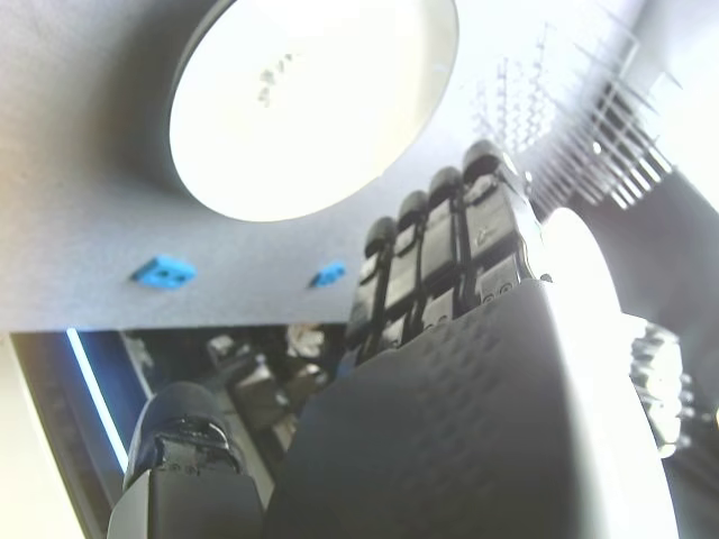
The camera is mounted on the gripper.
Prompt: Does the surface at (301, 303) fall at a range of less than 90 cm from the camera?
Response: yes

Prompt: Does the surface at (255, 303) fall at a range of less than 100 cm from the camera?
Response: yes

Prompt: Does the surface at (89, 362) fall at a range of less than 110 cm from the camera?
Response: yes

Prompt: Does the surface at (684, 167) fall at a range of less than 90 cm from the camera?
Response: yes

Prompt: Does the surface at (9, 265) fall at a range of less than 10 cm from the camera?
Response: no

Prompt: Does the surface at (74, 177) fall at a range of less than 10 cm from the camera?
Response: no

